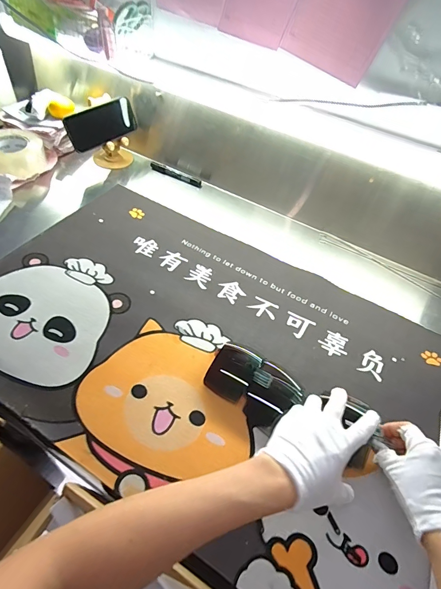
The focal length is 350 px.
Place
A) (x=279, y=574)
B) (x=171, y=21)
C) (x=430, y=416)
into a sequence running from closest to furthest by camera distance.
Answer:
(x=279, y=574) < (x=430, y=416) < (x=171, y=21)

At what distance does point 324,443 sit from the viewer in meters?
0.39

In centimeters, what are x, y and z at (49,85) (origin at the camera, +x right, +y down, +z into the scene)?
(-47.9, -58.8, 99.1)

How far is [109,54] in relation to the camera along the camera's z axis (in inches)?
26.94

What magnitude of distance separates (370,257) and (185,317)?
41.5cm

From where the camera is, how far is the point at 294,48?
54.3 centimetres

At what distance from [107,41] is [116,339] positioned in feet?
1.85

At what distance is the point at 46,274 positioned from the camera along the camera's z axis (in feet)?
2.04

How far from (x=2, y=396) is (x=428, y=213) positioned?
3.250 ft

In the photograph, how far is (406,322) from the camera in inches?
24.23

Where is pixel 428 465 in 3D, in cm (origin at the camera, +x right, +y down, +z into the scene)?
(22.5, 18.5, 38.2)

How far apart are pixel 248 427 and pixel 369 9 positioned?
622mm

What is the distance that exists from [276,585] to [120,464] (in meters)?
0.22

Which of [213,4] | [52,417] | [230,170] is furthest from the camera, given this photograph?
[230,170]

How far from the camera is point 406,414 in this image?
51.1 cm

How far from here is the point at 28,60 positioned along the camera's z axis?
37.35 inches

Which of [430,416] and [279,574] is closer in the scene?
[279,574]

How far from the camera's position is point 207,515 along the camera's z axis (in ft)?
0.99

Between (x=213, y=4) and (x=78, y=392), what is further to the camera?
(x=213, y=4)

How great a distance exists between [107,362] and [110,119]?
0.59 m

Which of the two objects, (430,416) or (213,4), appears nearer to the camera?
(430,416)

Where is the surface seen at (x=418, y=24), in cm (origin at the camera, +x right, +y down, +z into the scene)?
(28.5, -38.8, 50.7)

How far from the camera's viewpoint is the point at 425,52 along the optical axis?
519mm
